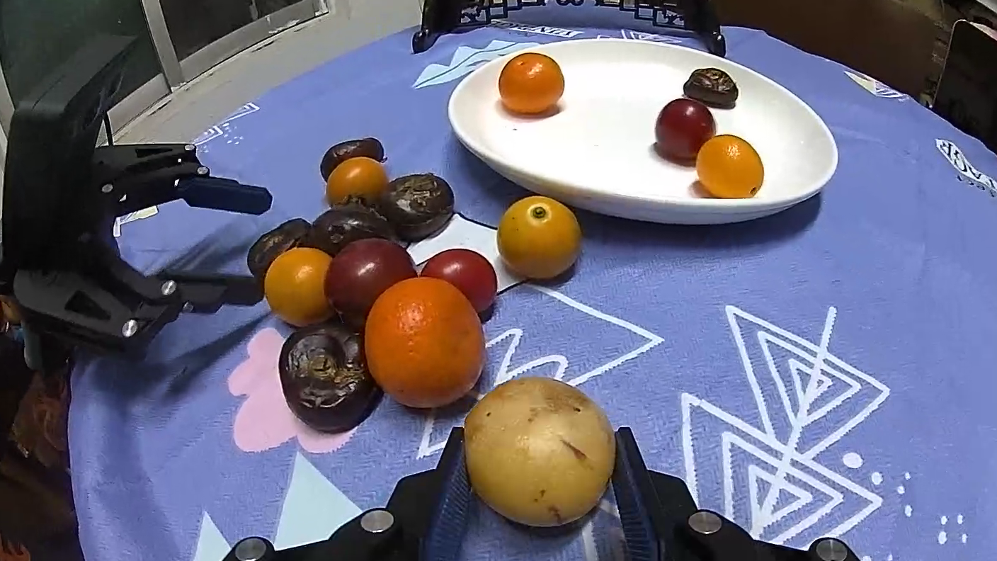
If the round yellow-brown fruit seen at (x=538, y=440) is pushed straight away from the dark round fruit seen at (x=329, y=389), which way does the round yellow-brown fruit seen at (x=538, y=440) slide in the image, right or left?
right

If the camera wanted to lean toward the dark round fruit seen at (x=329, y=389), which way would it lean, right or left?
left

